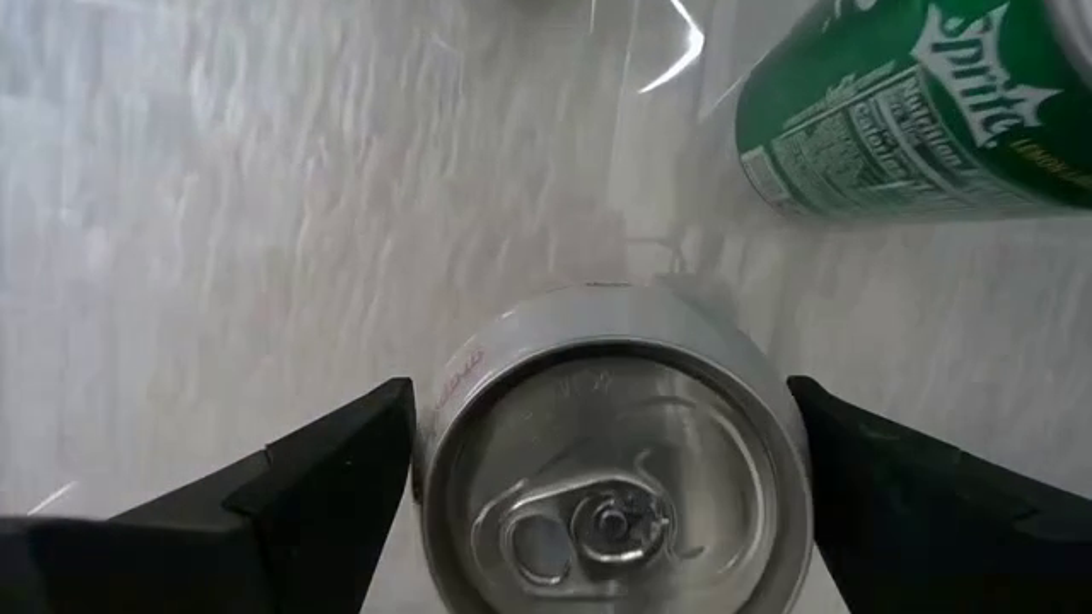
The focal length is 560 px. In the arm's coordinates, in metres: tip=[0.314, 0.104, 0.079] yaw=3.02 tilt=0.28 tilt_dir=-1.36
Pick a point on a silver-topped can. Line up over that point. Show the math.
Silver-topped can: pixel (609, 461)
Spot straight below the gripper: (601, 407)
Gap right in the image ≈ 0.002 m
Gap up in the image ≈ -0.005 m
Image right, in the arm's axes = (cos(yaw), sin(yaw)) = (cos(3.02), sin(3.02)) = (-0.993, 0.121)
Image up, in the arm's axes = (-sin(yaw), cos(yaw)) = (-0.121, -0.993)
Move = gap right · image right + gap up · image up = 0.002 · (-0.993, 0.121) + (-0.005) · (-0.121, -0.993) = (-0.001, 0.005) m
New position = tip + move = (0.314, 0.104) + (-0.001, 0.005) = (0.313, 0.109) m
Distance to move = √((-0.001)² + 0.005²) = 0.005 m
Lined up before the move (within 0.02 m)? 0.005 < 0.02, so yes
